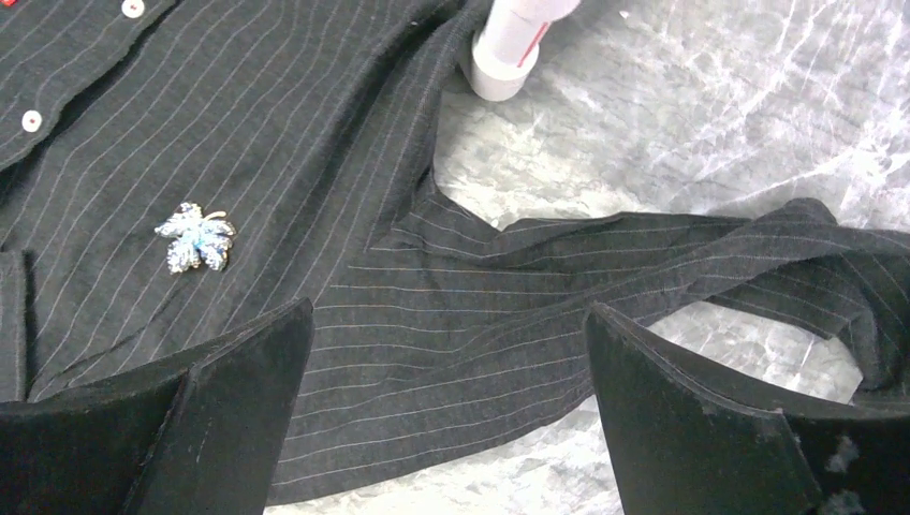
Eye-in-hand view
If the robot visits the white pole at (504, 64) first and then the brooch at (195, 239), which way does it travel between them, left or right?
left
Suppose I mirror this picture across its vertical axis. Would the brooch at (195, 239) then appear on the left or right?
right
